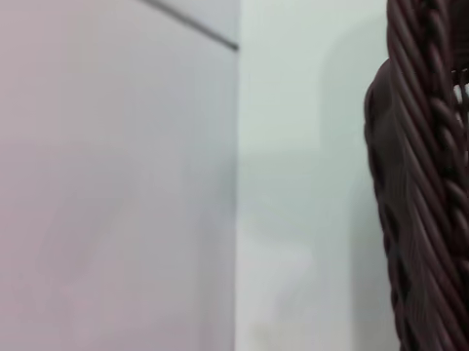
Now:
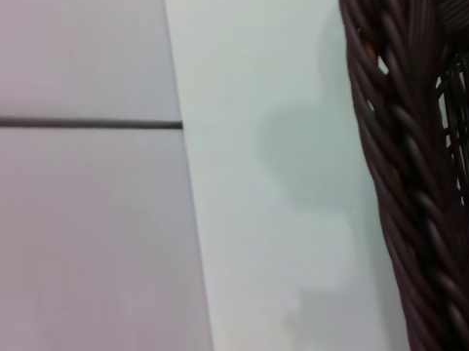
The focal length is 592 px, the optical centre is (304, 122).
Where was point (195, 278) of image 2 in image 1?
[231, 179]
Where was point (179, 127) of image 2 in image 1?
[236, 48]
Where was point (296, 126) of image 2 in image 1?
[339, 62]
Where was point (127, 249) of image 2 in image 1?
[188, 128]
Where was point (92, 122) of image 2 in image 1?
[178, 14]
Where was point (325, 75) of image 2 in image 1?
[370, 23]
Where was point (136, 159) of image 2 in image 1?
[204, 59]
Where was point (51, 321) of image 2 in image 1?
[133, 157]
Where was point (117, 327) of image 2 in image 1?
[174, 188]
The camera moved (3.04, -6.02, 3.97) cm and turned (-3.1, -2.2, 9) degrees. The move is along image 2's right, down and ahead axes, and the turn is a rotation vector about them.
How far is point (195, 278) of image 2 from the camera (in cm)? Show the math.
In image 1: (231, 179)
Lens distortion: small
Corrected for the turn = (231, 179) rotated by (3.1, 2.2, -9) degrees = (261, 156)
Shift in y = 156 - 278 = -122 px
Pixels from centre = 156 - 122 = 34 px
Depth = (focal length * move down - pixels from centre * move ahead) / shift = (592 * (-6.02) - 34 * 3.97) / (-122) = (-3563.84 - 134.98) / (-122) = -3698.82 / (-122) = 30.3 cm
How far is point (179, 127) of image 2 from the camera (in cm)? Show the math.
In image 1: (236, 48)
Lens distortion: small
Corrected for the turn = (236, 48) rotated by (3.1, 2.2, -9) degrees = (245, 26)
Shift in y = 26 - 127 = -101 px
Pixels from centre = 26 - 122 = -96 px
Depth = (focal length * move down - pixels from centre * move ahead) / shift = (592 * (-6.02) - (-96) * 3.97) / (-101) = (-3563.84 - (-381.12)) / (-101) = -3182.72 / (-101) = 31.5 cm
